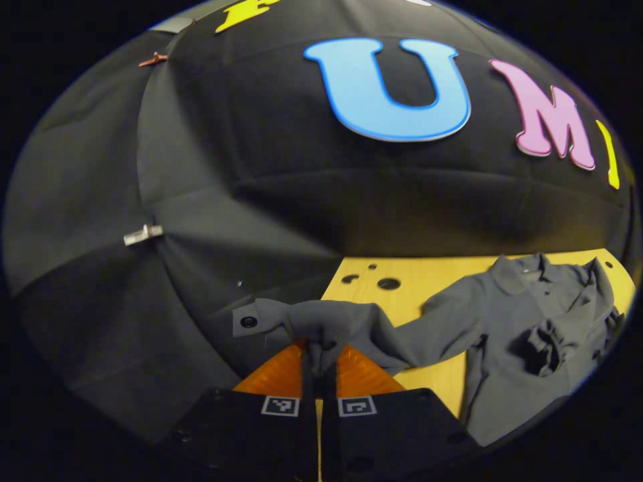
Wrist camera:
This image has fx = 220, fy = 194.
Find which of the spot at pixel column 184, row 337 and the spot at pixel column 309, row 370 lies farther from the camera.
My answer is the spot at pixel column 184, row 337.
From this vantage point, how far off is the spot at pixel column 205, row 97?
Approximately 0.37 metres.
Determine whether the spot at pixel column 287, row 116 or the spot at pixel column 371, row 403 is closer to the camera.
The spot at pixel column 371, row 403 is closer to the camera.
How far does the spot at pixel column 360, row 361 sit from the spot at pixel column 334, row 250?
~0.50 metres
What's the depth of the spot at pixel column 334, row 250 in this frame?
Depth: 0.61 metres.
